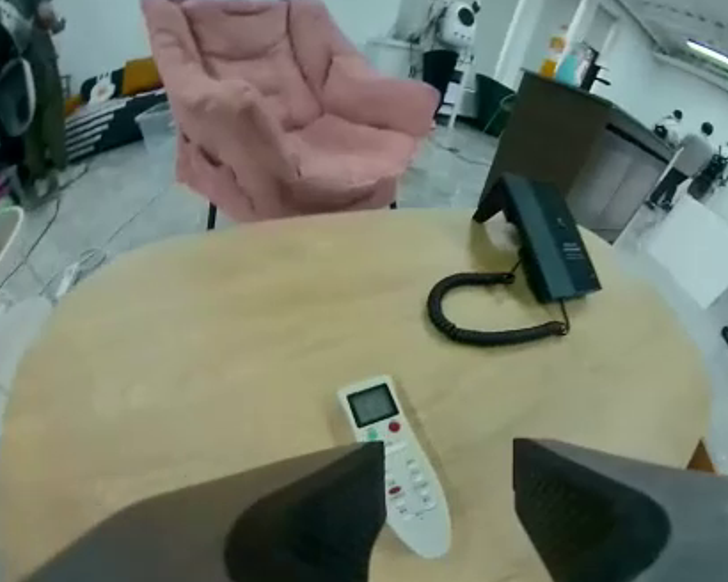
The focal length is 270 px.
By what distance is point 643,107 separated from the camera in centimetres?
249.8

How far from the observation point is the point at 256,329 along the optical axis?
0.247 m

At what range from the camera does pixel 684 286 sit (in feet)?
3.570

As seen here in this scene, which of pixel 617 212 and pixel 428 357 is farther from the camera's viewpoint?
pixel 617 212

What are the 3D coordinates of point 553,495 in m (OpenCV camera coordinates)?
(0.052, 0.062, 0.053)

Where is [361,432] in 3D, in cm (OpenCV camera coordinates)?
(-0.5, 9.3, 16.7)

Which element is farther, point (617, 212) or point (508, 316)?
point (617, 212)

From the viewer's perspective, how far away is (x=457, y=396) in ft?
0.667

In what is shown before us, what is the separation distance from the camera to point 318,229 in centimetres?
35.7

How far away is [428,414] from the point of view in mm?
193

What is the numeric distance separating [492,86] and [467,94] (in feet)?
1.538

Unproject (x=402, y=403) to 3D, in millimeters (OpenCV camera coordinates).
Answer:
(27, 89, 200)

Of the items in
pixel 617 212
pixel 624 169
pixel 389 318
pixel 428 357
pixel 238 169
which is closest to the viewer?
pixel 428 357

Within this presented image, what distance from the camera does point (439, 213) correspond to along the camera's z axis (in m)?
0.411

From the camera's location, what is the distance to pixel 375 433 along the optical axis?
0.541 feet

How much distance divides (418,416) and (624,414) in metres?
0.227

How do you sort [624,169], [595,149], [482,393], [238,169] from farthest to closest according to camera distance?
[624,169] → [595,149] → [238,169] → [482,393]

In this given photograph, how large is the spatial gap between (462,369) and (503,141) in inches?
48.17

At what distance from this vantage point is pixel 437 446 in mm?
175

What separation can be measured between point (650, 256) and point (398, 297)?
2428 mm

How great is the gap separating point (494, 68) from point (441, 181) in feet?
8.975
